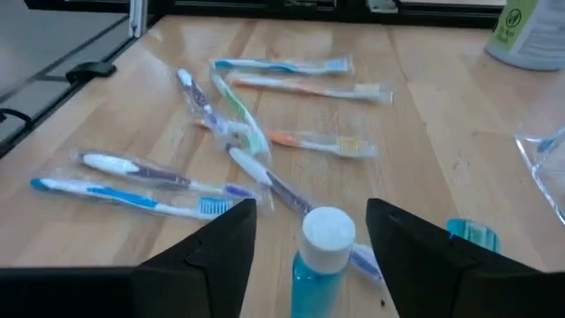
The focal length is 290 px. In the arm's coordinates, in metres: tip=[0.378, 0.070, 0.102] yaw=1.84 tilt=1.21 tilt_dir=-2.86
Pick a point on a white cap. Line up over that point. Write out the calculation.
White cap: pixel (328, 231)
Where the gripper would land: (309, 230)
Gap right in the picture ≈ 0.008 m
Gap up in the picture ≈ 0.000 m
Picture right, in the arm's axes = (cos(yaw), sin(yaw)) = (cos(1.84), sin(1.84)) = (-0.266, 0.964)
Picture up, in the arm's axes = (-sin(yaw), cos(yaw)) = (-0.964, -0.266)
Move = gap right · picture right + gap up · picture up = 0.008 · (-0.266, 0.964) + 0.000 · (-0.964, -0.266) = (-0.002, 0.008) m
Target = tip + move = (0.378, 0.070) + (-0.002, 0.008) = (0.376, 0.078) m
Length of the move = √((-0.002)² + 0.008²) = 0.008 m
Already lined up (within 0.02 m)? 0.008 < 0.02, so yes
